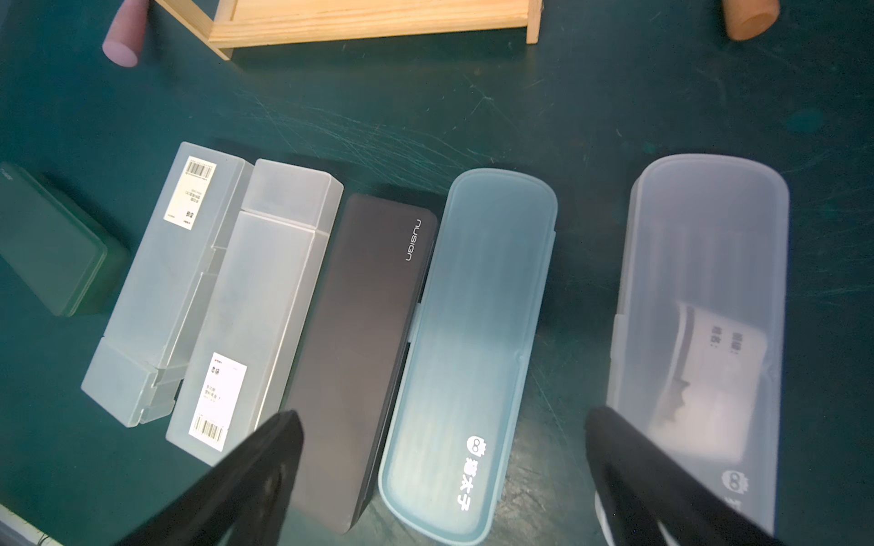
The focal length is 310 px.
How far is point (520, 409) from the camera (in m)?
0.199
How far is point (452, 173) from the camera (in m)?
0.238
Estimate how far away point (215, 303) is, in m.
0.241
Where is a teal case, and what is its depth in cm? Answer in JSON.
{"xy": [471, 332], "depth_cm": 19.9}
